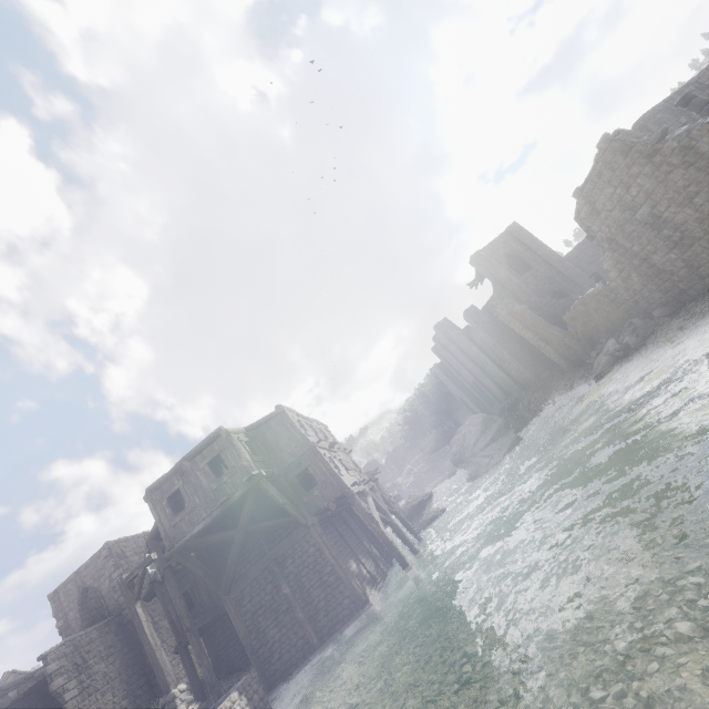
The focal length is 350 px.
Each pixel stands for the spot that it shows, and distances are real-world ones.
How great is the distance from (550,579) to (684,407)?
6654mm

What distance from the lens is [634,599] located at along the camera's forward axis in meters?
5.43

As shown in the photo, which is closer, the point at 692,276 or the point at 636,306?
the point at 692,276

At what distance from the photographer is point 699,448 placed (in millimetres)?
7594

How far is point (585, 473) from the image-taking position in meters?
11.6

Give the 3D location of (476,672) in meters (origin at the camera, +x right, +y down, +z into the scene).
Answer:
(2.29, 5.97, 6.64)

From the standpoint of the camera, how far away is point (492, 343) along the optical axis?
3375 cm

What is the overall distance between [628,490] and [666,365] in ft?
25.7

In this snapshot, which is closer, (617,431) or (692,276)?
(617,431)

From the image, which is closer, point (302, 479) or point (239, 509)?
point (239, 509)

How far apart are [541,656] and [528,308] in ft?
88.0

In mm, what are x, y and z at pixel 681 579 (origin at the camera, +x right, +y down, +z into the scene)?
(4650, 3202, 5035)

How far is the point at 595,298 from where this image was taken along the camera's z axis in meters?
20.3

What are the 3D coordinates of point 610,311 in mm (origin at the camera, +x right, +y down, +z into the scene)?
(14593, -2427, 20172)

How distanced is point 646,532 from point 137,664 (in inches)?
1188

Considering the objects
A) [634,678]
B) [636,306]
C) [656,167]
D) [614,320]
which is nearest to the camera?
[634,678]

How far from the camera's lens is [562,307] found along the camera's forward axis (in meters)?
28.3

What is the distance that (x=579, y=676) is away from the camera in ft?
16.1

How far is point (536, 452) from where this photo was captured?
1939 centimetres

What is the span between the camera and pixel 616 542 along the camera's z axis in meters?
7.06

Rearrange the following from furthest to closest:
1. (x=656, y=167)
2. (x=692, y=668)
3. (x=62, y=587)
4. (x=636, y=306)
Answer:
(x=62, y=587) → (x=636, y=306) → (x=656, y=167) → (x=692, y=668)

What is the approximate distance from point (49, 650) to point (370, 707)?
881 inches

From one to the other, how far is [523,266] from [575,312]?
1817 centimetres
